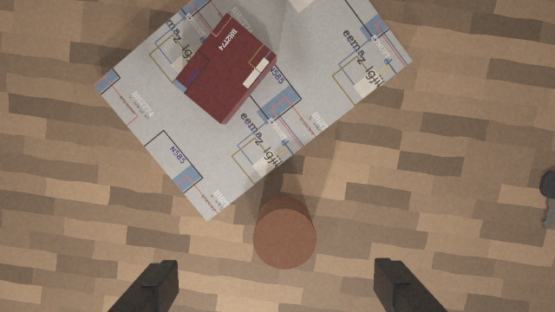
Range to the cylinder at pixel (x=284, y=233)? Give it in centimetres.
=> 22.8 cm
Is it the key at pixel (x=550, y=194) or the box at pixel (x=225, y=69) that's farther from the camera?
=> the key
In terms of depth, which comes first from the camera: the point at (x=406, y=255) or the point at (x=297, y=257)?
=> the point at (x=297, y=257)
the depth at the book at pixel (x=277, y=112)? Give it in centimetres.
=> 24.5 cm
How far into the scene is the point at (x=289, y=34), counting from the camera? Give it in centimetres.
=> 23.8 cm
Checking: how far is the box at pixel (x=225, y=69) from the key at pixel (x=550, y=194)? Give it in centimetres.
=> 32.9 cm
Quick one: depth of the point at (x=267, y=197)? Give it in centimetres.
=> 26.9 cm
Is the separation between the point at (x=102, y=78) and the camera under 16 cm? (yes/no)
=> no
